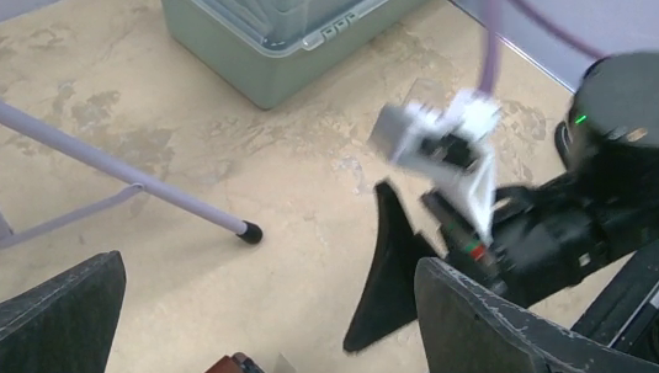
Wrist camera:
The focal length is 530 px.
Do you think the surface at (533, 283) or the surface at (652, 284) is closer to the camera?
the surface at (533, 283)
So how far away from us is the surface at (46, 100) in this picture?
57.9 centimeters
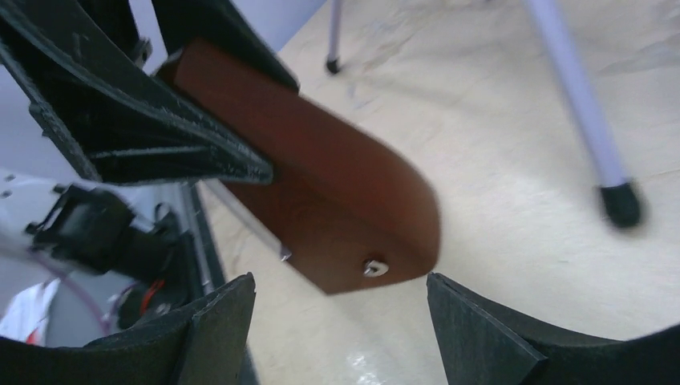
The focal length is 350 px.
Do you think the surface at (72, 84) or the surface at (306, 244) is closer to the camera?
the surface at (72, 84)
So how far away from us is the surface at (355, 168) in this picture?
20.4 centimeters
